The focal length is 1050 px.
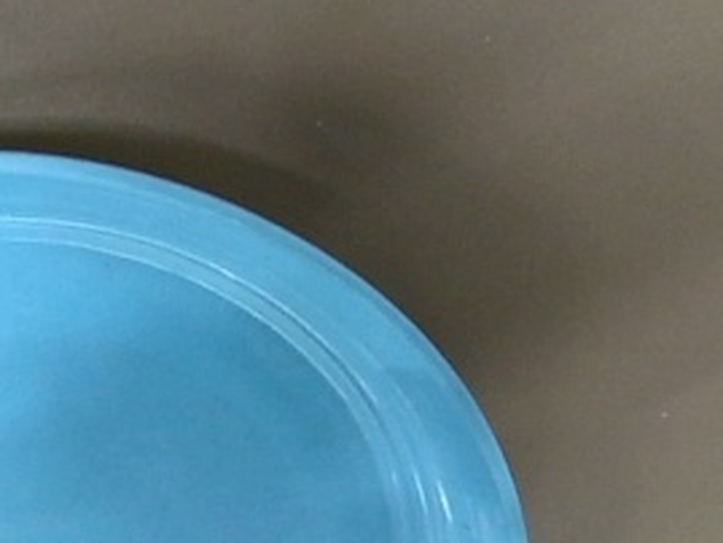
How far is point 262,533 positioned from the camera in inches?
8.19

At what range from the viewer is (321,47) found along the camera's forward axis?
185mm

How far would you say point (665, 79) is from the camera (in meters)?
0.20

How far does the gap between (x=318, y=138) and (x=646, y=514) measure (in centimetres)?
11.2

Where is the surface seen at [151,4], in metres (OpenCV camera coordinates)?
(-0.036, -0.045, 0.177)

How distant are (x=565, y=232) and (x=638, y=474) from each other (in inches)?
2.34

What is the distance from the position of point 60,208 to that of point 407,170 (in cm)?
6.4

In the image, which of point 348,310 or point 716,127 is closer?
point 348,310

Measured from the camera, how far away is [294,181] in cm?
19.2

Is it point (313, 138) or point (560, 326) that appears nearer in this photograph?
point (313, 138)

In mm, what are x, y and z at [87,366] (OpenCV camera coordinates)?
(-51, 18, 190)

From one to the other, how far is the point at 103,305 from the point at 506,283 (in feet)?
0.26

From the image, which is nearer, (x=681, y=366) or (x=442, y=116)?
(x=442, y=116)

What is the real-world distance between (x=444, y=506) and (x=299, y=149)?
7.4 centimetres

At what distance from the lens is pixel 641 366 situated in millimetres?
218

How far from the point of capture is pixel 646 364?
219 mm

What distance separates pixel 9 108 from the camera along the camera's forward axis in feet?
0.59

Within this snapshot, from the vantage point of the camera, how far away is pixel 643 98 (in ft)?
0.65

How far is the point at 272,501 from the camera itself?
0.21 metres

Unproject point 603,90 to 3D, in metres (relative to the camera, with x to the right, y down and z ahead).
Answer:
(0.044, -0.033, 0.197)
